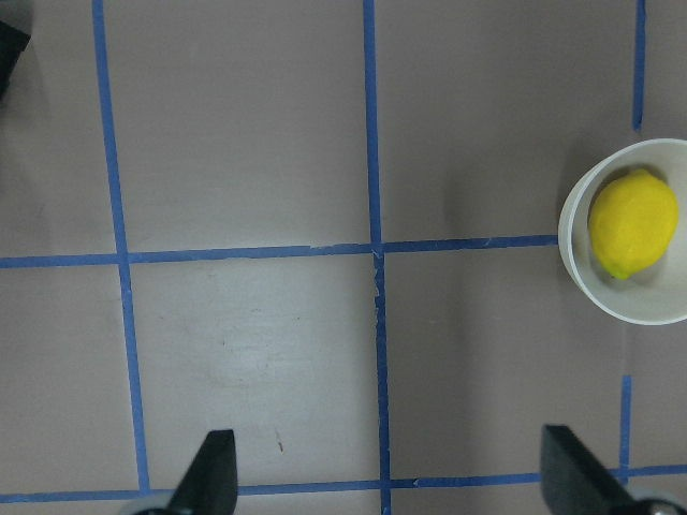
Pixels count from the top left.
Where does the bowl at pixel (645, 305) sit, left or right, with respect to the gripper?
Right.
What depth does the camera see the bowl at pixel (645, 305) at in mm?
432 millimeters.
